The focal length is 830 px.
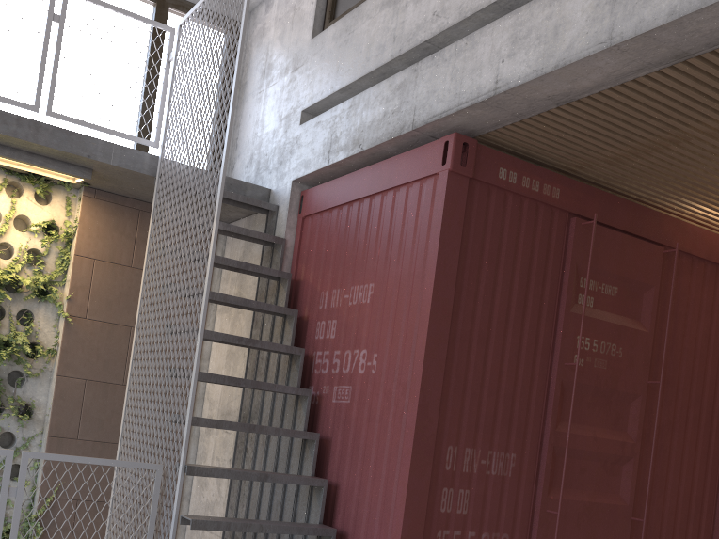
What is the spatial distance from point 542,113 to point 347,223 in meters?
1.69

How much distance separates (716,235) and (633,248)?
942 mm

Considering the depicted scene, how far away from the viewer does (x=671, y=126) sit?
15.8 ft

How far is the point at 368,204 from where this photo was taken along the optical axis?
579 centimetres

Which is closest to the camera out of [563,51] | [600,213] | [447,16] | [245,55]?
[563,51]

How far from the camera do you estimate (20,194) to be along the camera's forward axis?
696 cm

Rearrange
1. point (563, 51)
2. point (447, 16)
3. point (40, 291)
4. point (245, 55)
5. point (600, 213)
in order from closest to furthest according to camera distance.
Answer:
point (563, 51), point (447, 16), point (600, 213), point (40, 291), point (245, 55)

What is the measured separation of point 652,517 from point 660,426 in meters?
0.66

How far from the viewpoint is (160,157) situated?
6.29 metres

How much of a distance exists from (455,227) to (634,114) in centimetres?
113

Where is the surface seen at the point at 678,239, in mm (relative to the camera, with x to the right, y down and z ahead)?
(2286, -202, 6128)

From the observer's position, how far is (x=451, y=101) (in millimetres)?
5000

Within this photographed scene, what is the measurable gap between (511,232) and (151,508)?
2824 mm

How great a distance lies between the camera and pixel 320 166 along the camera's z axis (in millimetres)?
6262

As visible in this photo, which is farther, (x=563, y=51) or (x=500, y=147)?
(x=500, y=147)

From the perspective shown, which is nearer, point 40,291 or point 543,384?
point 543,384

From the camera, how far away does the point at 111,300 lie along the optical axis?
273 inches

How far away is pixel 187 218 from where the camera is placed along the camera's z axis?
5.55 meters

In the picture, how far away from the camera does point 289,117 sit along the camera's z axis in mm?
6923

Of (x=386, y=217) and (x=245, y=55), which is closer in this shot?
(x=386, y=217)

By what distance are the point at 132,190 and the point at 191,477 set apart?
2.52m

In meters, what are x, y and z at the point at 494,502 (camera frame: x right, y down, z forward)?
(0.85, 1.45, 5.04)

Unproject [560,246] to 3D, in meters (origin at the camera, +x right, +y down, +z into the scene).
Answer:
(1.31, -0.14, 5.53)
